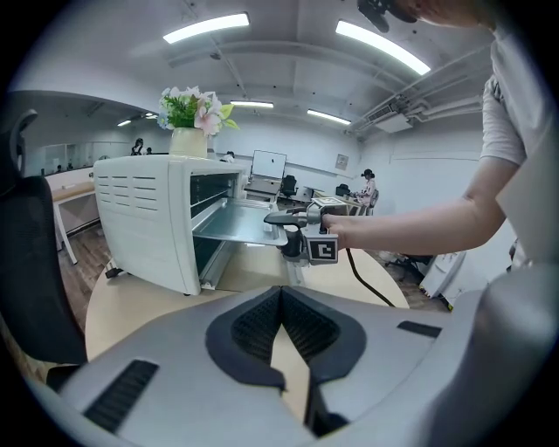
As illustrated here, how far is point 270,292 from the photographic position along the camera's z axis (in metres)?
0.10

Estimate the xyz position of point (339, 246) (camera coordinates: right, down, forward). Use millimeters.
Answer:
(114, 45, 236)

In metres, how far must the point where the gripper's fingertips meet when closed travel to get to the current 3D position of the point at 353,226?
0.19

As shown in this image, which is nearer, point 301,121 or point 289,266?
point 289,266

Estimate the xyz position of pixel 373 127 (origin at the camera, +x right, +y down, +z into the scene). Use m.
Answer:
(3.014, -3.081, 3.136)

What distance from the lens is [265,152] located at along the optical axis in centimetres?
450.0

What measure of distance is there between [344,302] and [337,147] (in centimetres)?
560.7

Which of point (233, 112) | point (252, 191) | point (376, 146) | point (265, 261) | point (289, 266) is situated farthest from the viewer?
point (233, 112)

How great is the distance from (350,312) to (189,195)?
218 mm

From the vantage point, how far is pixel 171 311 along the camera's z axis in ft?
0.62

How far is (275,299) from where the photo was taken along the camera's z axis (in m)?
0.10

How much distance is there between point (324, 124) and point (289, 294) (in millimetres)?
5616

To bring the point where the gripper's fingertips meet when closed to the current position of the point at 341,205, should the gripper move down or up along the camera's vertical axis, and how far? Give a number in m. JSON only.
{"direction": "up", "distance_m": 0.093}

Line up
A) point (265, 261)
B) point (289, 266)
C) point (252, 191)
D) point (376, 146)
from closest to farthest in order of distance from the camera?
point (289, 266)
point (265, 261)
point (252, 191)
point (376, 146)

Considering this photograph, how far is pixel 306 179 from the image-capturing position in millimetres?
4835

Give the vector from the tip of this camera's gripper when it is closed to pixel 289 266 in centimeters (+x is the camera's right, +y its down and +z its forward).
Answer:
(1.9, 6.6, 23.9)

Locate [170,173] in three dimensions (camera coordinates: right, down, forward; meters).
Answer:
(-0.140, -0.065, 0.135)

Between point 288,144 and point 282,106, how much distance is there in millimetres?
1352

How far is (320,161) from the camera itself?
4.57 m

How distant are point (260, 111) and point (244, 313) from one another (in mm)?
5607

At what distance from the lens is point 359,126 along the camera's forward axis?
3.35 meters

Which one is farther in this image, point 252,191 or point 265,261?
point 252,191

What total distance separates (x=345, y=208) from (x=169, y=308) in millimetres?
438

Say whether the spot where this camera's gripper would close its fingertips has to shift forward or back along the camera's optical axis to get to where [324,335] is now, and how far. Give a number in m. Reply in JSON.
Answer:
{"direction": "back", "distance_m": 0.050}

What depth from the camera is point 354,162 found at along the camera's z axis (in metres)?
4.50

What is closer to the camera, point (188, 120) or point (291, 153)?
point (188, 120)

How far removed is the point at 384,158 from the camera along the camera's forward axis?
303.6cm
